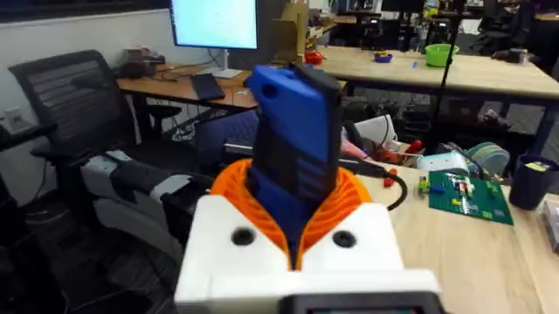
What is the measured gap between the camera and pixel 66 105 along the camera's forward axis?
1590mm

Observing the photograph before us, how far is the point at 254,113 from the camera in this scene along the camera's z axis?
1.19 m

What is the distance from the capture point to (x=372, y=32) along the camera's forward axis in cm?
273.8

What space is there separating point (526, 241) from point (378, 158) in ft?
1.63

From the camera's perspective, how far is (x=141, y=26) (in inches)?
100.38

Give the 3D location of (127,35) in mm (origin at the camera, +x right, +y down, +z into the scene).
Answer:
(-1196, -898, 2442)

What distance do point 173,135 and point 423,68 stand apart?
7.513 ft

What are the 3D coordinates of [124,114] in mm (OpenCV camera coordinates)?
(-940, -224, 1890)

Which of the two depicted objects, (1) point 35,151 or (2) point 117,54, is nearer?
(1) point 35,151

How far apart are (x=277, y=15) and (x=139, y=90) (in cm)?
113.5

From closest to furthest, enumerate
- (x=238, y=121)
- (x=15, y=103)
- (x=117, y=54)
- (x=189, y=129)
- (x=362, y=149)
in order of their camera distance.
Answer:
(x=362, y=149), (x=238, y=121), (x=15, y=103), (x=117, y=54), (x=189, y=129)

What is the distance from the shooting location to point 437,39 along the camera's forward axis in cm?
269.8

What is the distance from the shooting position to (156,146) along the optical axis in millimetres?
1901

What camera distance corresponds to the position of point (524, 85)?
1.90m

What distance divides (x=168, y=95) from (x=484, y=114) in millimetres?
2287

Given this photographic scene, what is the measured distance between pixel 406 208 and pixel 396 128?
205.9 centimetres

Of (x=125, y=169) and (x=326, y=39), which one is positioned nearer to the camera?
(x=125, y=169)

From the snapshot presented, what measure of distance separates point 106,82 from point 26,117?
585 millimetres

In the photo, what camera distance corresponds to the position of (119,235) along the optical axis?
6.157 ft

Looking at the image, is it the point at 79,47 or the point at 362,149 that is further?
the point at 79,47

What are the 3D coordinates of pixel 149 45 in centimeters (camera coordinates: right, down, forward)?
(-110.4, -88.3, 263.8)

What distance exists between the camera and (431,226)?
25.19 inches

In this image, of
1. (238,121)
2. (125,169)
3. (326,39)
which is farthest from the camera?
(326,39)
